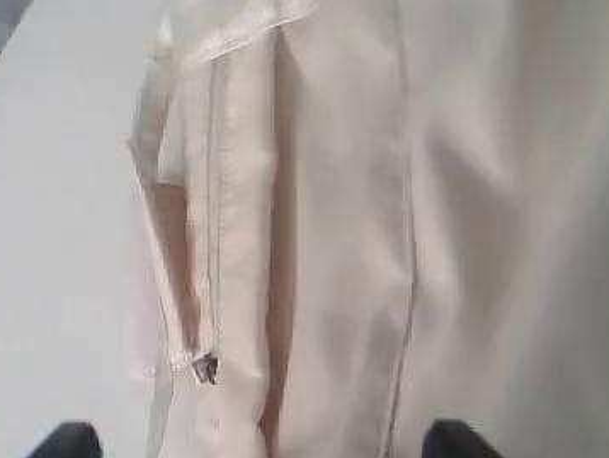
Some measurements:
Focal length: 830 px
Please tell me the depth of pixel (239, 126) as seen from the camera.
About 350mm

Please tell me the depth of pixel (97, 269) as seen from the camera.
About 482mm

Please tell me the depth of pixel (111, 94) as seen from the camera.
About 513mm

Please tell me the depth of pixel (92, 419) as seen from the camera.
About 458mm

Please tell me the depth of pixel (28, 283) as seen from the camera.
About 508mm

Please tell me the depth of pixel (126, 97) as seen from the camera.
About 506mm

